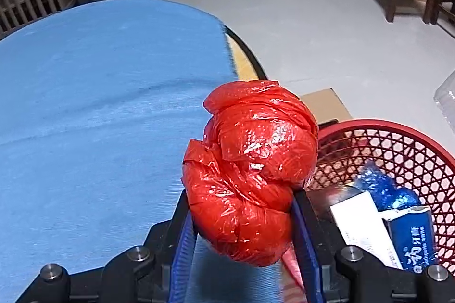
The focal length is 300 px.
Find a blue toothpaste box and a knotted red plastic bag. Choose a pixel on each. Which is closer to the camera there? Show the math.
Blue toothpaste box: pixel (410, 240), depth ≈ 27.2 cm
Knotted red plastic bag: pixel (251, 173), depth ≈ 9.9 cm
Comparison: 9.9 < 27.2
Closer to the camera: knotted red plastic bag
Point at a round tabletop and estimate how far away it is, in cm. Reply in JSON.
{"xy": [49, 130], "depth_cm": 32.0}
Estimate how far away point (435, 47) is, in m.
1.423
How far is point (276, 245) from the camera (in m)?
0.096
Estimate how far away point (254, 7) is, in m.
1.837
